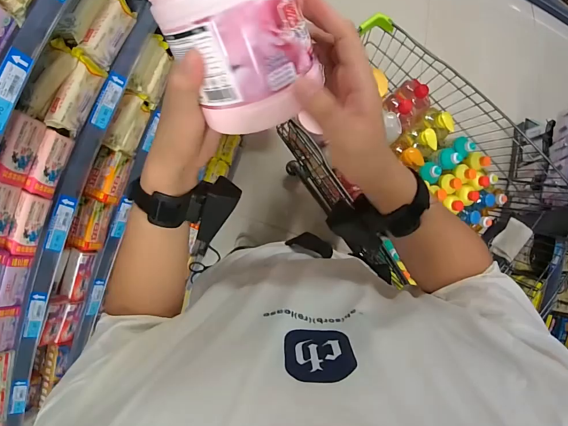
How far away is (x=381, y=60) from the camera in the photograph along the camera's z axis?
93.9 centimetres

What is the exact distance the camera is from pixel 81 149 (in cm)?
50.4

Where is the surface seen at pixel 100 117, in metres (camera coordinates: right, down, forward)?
(-0.307, -0.155, 0.519)

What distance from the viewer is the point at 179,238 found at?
350 millimetres

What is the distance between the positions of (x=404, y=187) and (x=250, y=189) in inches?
49.92

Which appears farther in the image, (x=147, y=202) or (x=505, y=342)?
(x=147, y=202)

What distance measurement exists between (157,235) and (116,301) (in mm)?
102

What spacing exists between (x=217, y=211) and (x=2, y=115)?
281mm

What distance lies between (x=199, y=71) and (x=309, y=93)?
0.254 ft

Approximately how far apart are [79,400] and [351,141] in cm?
28.1

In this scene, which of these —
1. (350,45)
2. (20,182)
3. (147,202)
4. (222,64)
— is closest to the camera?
(222,64)

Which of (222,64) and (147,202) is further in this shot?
(147,202)

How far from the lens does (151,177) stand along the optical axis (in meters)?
0.297

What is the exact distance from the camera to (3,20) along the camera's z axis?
10.03 inches

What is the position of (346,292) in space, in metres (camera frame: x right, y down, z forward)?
(0.070, 0.089, 0.380)

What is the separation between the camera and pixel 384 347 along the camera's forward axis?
0.259 metres

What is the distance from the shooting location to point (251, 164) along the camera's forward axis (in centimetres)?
152.6

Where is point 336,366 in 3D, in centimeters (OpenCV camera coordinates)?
(4.3, 11.9, 25.3)

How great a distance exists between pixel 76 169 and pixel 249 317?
1.292ft

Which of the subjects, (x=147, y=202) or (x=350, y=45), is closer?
(x=350, y=45)

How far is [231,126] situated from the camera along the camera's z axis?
260 mm

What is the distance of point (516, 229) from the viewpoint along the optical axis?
0.789 m

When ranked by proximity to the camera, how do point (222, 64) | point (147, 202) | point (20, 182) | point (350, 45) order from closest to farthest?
point (222, 64) < point (350, 45) < point (147, 202) < point (20, 182)
